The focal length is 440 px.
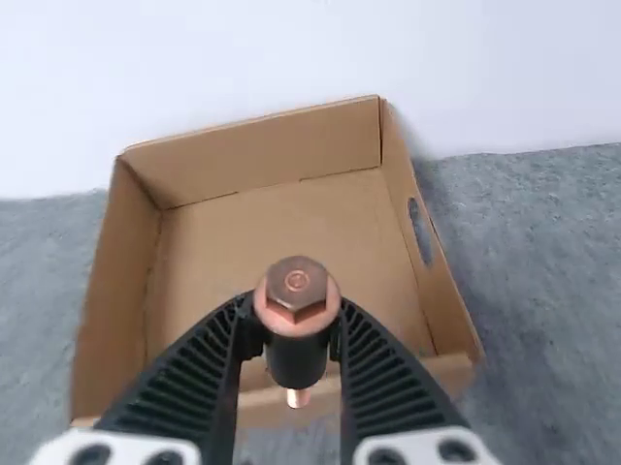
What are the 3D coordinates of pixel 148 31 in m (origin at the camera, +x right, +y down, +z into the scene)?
(-0.108, -0.127, 0.277)

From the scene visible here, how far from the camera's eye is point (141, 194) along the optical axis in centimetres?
33.2

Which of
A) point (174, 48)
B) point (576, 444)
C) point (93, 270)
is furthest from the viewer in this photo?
point (174, 48)

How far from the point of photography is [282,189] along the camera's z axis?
1.174ft

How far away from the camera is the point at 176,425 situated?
0.081 metres

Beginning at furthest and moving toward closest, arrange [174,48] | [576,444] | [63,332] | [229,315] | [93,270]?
[63,332] → [174,48] → [93,270] → [576,444] → [229,315]

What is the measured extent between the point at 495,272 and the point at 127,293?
0.244m

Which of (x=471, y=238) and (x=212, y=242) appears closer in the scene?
(x=471, y=238)

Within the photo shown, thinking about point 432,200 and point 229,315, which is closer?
point 229,315

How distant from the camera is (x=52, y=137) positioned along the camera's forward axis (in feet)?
1.123

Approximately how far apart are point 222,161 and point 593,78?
270 millimetres

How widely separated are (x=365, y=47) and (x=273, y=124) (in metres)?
0.082

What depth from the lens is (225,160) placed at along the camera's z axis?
330mm

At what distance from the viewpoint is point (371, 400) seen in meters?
0.091

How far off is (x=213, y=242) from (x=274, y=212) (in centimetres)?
5.2

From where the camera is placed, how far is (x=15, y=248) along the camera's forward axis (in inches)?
14.36

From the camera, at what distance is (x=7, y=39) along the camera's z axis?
0.912 feet

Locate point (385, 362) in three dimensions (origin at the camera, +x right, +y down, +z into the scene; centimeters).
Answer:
(1.5, 3.0, 10.0)

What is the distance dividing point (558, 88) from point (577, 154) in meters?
0.066

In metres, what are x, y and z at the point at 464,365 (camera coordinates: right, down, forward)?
(0.064, 0.059, 0.196)

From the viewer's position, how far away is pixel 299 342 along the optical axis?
115mm

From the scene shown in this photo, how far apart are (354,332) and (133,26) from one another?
0.257 m

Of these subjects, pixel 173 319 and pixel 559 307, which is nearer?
pixel 559 307
